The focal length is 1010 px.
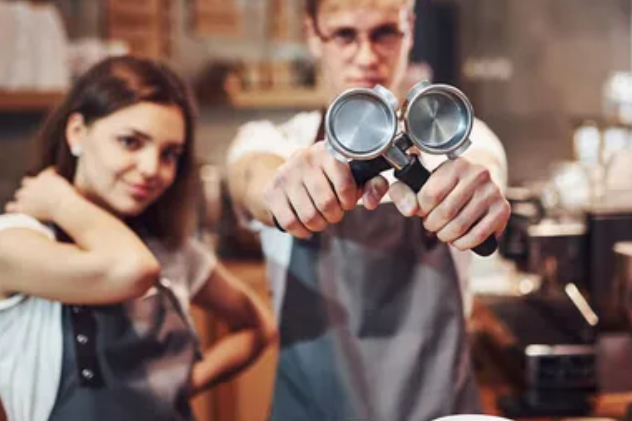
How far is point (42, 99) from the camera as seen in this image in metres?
3.29

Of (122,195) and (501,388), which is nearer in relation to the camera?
(122,195)

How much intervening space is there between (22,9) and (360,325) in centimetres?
189

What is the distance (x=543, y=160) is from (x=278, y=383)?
24.6 ft

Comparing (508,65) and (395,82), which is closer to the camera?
(395,82)

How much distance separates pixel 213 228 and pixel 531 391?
5.82 ft

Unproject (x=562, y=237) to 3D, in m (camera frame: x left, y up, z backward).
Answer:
(-0.62, -0.07, -2.52)

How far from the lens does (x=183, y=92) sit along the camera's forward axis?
1955mm

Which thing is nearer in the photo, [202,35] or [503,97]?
[202,35]

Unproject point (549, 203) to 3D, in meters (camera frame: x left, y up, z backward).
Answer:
(-0.76, 0.02, -3.28)

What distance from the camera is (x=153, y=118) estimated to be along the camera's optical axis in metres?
1.87

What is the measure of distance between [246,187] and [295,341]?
298 millimetres

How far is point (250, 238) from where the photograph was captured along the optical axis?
4.11 m

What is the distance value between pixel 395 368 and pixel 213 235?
2.03 meters

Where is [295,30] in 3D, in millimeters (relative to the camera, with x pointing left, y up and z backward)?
(128, 1109, -6207)

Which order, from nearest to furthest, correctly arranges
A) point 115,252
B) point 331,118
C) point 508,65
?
point 331,118, point 115,252, point 508,65

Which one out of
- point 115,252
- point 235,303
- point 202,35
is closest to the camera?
point 115,252

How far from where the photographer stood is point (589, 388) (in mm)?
2323

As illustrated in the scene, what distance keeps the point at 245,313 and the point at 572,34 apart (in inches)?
292

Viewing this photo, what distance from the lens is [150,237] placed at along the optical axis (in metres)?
2.00

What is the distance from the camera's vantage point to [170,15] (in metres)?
4.84

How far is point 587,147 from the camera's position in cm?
446

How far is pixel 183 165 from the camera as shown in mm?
2009
